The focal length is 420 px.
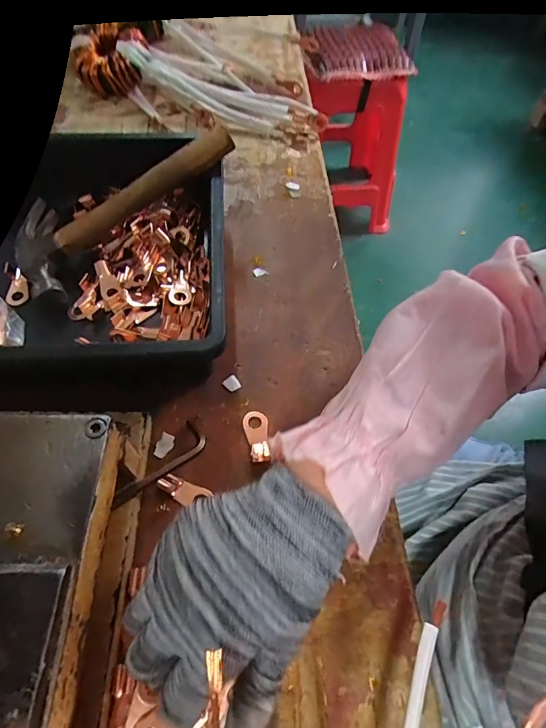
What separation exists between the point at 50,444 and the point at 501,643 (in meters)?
0.330

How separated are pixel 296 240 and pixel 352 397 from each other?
0.762 ft

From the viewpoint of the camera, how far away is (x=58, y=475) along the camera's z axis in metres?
0.210

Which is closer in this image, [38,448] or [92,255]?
[38,448]

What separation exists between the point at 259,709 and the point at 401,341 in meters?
0.212

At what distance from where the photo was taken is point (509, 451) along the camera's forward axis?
482 mm

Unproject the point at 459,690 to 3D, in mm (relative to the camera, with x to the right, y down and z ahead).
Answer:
(138, 242, 301)

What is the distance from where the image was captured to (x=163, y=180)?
1.218 feet

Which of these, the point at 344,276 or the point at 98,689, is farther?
the point at 344,276

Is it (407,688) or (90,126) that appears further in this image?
(90,126)

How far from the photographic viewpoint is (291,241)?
425mm

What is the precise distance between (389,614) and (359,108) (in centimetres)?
146.6

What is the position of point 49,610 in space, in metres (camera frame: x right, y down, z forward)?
(-0.092, 0.101, 0.171)

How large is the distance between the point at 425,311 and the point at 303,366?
0.118 metres

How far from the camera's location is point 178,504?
28.6 cm

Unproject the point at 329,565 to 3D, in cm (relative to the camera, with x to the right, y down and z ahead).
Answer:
(2.9, 10.1, 20.7)

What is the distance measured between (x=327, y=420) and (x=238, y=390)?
0.347 ft

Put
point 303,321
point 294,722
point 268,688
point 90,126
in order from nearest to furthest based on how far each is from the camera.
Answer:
point 268,688, point 294,722, point 303,321, point 90,126

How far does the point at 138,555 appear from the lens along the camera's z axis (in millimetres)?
267

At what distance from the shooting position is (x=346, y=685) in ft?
0.770

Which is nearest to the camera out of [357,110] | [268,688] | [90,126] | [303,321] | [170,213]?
[268,688]

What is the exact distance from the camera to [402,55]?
1.209 meters

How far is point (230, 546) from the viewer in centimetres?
20.0
